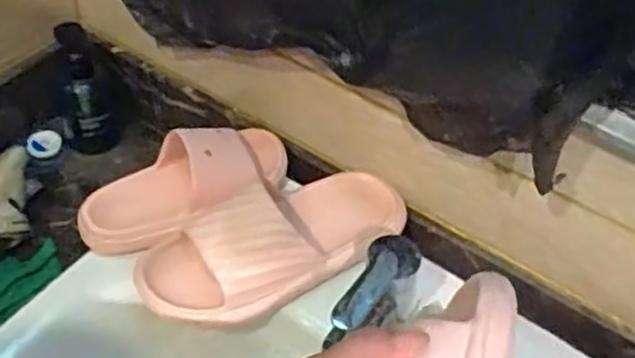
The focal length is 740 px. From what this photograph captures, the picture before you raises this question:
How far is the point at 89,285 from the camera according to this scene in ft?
2.319

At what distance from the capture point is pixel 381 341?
375 millimetres

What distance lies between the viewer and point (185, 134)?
0.744 metres

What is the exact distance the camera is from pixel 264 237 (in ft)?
2.170

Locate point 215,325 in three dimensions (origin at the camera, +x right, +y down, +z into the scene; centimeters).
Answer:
(-9.2, 13.3, 67.0)

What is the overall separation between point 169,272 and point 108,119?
12.35 inches

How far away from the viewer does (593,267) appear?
27.73 inches

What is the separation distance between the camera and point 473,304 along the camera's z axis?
401mm

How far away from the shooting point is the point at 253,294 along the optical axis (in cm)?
67.1

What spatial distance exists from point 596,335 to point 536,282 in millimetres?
77

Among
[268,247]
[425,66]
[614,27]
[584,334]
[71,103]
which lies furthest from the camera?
[71,103]

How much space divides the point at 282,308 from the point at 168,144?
0.204 m

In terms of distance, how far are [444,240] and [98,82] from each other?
45.9 centimetres

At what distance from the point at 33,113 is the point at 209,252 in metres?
0.373

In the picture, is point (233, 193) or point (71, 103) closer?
point (233, 193)

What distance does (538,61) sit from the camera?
536 mm

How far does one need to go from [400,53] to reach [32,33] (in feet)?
1.639

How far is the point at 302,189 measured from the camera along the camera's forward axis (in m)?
0.769

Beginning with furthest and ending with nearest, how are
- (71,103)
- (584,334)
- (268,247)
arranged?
(71,103), (584,334), (268,247)

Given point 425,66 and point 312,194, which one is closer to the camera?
point 425,66

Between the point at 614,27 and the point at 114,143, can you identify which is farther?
the point at 114,143

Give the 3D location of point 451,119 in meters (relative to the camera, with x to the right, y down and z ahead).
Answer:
(0.110, -0.049, 0.600)

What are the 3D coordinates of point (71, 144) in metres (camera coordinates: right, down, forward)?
(-0.308, -0.044, 0.934)
